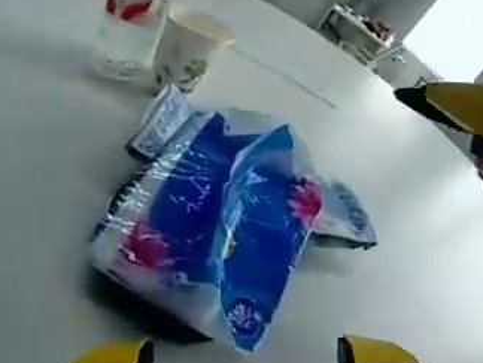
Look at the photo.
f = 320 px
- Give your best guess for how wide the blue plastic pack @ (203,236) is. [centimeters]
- approx. 10.9 centimeters
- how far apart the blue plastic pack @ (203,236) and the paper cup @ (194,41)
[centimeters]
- approx. 17.9 centimeters
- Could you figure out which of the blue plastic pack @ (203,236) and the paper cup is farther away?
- the paper cup
